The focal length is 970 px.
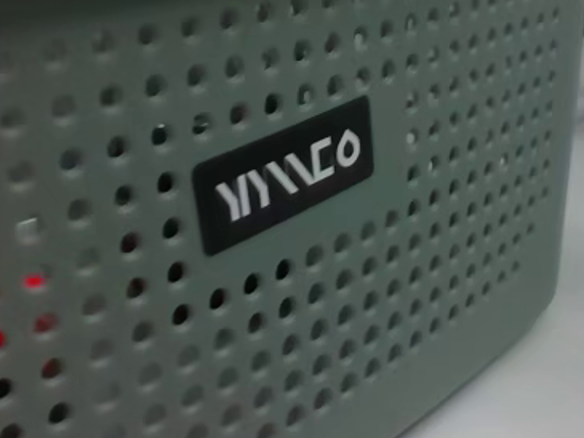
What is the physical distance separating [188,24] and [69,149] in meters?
0.04

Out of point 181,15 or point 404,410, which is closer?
point 181,15

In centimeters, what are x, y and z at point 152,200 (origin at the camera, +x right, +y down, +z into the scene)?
(-2.8, -0.4, 19.8)

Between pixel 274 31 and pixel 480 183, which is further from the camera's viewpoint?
pixel 480 183

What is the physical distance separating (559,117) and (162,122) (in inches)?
6.78

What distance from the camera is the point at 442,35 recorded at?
0.26 metres

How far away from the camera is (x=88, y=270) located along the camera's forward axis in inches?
7.54

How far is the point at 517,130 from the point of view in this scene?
11.89 inches

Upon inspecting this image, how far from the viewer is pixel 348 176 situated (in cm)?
23.9

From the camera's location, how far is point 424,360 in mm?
287

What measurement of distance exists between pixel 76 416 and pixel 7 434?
0.57 inches

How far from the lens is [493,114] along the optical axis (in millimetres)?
285

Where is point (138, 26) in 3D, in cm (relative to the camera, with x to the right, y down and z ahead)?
(-2.9, -3.6, 18.5)

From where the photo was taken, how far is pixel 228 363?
0.736 ft

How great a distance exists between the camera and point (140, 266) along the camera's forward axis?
0.20 metres

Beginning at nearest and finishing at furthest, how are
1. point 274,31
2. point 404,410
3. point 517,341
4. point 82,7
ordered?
point 82,7
point 274,31
point 404,410
point 517,341

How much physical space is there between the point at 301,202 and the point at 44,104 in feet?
0.24

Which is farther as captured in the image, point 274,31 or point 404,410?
point 404,410

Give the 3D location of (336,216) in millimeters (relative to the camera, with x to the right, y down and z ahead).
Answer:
(11, -1, 240)

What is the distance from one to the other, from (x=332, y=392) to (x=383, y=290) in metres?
0.03

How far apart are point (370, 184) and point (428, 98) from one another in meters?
0.03

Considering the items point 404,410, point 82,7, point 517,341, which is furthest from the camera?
point 517,341

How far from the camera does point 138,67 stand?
0.19 m
